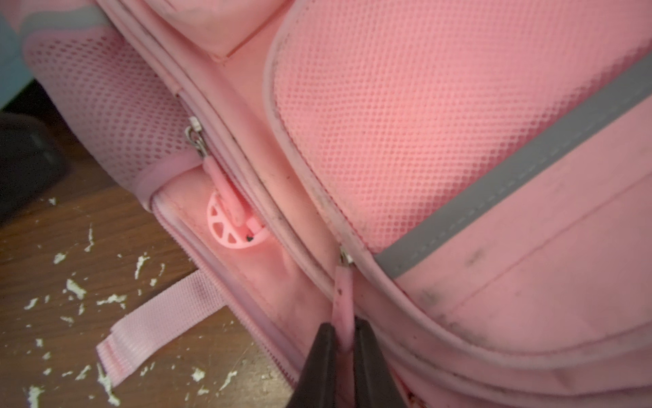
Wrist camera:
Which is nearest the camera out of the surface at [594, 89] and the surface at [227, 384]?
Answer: The surface at [594, 89] is the nearer one.
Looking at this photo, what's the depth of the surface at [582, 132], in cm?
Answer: Around 7.6 cm.
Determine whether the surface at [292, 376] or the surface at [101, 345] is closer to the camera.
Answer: The closer one is the surface at [292, 376].
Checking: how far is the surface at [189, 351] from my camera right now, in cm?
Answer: 15.4 cm, roughly.
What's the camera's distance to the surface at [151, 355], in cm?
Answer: 15.7 cm, roughly.
